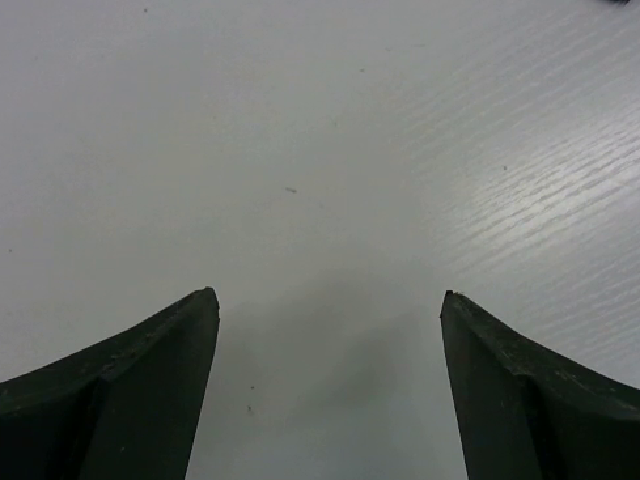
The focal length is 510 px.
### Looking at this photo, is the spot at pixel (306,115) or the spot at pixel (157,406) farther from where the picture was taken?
spot at pixel (306,115)

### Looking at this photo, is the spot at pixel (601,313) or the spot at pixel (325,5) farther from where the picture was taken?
spot at pixel (325,5)

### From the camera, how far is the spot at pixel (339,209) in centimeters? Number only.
21.2

